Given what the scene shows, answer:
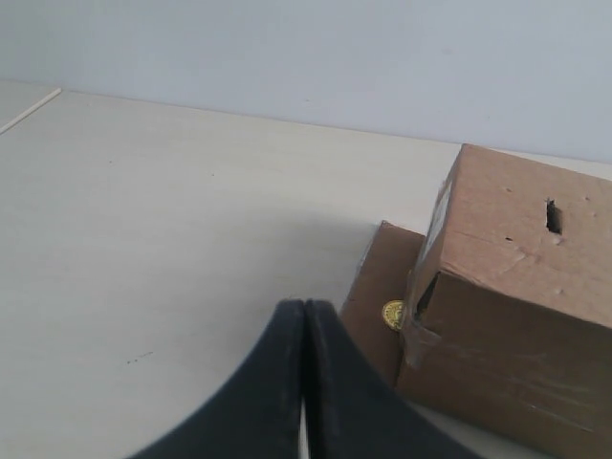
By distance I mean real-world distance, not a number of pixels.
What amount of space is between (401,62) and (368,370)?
59.1 cm

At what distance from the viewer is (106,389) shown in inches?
11.94

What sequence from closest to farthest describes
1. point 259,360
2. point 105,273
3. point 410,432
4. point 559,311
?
1. point 410,432
2. point 259,360
3. point 559,311
4. point 105,273

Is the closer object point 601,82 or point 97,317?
point 97,317

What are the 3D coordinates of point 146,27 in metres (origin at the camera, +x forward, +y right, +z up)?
(0.615, -0.204, 0.235)

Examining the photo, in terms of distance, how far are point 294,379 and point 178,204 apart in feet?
1.371

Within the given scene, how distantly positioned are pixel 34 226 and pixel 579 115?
0.672 metres

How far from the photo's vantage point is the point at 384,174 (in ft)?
1.901

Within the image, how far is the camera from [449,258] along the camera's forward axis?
0.264 meters

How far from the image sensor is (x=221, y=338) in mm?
344

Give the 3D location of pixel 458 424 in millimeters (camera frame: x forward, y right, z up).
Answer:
(309, 100, -140)

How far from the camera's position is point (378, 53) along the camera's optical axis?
615 mm

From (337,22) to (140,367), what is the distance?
18.27 inches

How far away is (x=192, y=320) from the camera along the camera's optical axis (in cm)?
35.6

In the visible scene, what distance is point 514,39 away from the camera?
595 mm

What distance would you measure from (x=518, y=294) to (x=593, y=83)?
1.664ft

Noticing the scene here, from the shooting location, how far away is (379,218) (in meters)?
0.496

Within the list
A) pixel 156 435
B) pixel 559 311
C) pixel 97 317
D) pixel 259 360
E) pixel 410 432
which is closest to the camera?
pixel 410 432

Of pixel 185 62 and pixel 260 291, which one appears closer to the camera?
pixel 260 291

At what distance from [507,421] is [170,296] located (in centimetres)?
25.1

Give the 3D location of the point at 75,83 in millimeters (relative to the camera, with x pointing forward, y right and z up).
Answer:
(672, -324, 176)

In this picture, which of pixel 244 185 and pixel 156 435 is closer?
pixel 156 435

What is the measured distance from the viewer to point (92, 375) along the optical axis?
12.23 inches
